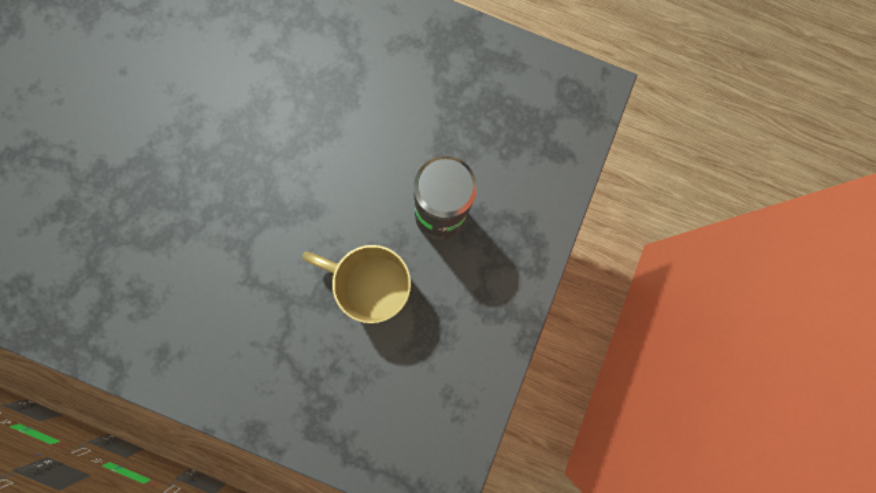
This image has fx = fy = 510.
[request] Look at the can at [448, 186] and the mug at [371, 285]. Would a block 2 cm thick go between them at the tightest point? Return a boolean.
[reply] True
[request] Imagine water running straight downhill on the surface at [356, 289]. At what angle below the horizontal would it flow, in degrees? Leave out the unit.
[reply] 1
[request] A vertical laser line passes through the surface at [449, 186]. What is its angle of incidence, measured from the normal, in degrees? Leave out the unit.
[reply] 0
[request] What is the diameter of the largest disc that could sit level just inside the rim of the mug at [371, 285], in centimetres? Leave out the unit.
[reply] 7
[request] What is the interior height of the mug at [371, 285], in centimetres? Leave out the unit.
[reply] 7
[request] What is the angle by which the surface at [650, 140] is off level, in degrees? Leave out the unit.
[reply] 0
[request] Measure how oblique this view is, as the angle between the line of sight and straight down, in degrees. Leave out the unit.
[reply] 8
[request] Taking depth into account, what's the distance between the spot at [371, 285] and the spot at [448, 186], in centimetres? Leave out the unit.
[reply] 16
